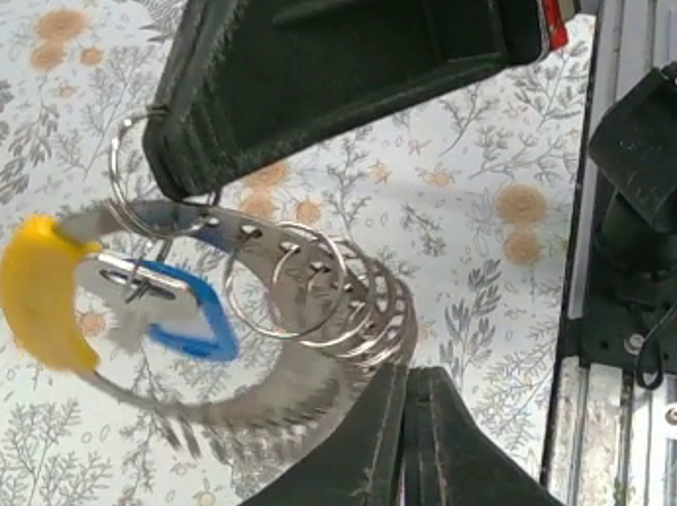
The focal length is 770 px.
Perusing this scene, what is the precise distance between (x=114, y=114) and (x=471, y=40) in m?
0.540

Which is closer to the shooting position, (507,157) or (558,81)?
(507,157)

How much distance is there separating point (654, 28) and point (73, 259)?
66.2cm

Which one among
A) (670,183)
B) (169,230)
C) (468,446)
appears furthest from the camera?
(670,183)

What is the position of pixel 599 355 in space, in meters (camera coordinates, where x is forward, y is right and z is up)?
(0.493, 0.174, -0.069)

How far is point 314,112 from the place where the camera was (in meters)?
0.154

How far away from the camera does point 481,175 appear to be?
1.961 ft

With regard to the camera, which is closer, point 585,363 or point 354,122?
point 354,122

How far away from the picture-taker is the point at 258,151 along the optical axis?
14.5 cm

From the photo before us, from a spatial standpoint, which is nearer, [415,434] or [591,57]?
[415,434]

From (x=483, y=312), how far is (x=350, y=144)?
186 mm

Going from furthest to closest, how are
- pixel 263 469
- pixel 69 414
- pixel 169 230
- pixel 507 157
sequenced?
pixel 507 157, pixel 69 414, pixel 263 469, pixel 169 230

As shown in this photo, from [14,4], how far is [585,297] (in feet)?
1.926

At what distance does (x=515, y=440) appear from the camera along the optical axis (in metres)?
0.473

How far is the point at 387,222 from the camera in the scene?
0.577m

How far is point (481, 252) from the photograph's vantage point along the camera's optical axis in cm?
55.7

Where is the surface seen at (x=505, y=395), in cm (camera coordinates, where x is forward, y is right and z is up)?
(49.1, 11.0, -9.4)

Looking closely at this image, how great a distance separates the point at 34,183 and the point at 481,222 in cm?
34.9

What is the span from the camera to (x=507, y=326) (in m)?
0.520

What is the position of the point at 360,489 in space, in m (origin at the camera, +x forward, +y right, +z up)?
(0.084, 0.002, -0.026)

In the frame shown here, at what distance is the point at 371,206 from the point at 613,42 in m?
0.288

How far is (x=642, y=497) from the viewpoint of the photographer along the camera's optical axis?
445mm

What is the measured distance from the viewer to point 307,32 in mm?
151
